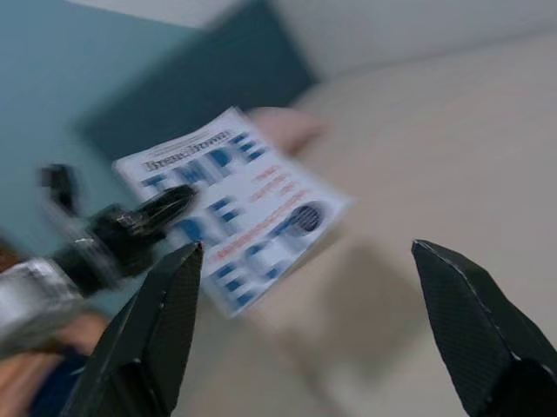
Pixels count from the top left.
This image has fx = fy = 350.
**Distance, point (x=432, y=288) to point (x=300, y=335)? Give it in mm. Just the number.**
454

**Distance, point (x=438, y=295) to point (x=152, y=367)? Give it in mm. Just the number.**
74

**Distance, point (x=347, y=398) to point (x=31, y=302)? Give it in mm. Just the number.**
334

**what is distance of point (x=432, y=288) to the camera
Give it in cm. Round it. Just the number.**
10

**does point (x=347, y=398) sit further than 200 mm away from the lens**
Yes.

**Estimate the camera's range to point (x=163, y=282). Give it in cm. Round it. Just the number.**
8

